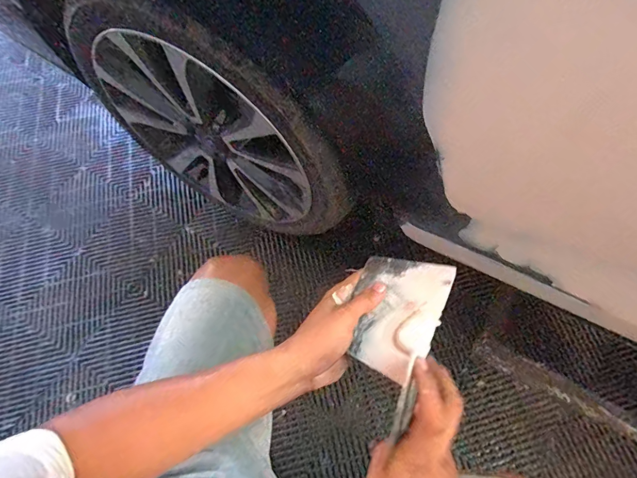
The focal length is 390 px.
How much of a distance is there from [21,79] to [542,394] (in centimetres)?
179.9

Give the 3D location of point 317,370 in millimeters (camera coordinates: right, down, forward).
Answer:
(0, 134, 396)

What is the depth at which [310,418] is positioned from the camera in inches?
34.02

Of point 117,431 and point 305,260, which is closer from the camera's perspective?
point 117,431

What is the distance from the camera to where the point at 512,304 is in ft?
2.991

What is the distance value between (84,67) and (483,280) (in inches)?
37.43

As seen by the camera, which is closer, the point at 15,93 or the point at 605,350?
the point at 605,350

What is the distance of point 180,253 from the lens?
1062mm

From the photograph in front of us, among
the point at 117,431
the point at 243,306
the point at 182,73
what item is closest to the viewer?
the point at 117,431

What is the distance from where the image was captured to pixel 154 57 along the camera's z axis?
670mm

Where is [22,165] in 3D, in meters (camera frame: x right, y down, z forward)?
(-0.901, -0.223, 1.247)

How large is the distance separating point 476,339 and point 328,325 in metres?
0.652

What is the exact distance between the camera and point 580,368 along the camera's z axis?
847 millimetres

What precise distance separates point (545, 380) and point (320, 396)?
0.514 metres

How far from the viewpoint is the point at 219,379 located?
1.297 ft

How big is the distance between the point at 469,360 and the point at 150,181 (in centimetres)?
99.4

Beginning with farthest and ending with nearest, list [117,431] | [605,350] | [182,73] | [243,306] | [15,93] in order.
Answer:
1. [15,93]
2. [605,350]
3. [182,73]
4. [243,306]
5. [117,431]

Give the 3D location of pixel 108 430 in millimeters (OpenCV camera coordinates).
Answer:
(-198, 181, 381)

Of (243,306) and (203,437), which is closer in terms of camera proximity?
(203,437)

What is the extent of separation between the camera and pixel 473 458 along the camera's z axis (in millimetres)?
808

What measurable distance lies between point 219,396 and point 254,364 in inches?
1.77

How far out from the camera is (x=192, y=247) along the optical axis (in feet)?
3.517

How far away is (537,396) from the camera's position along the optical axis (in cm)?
84.7
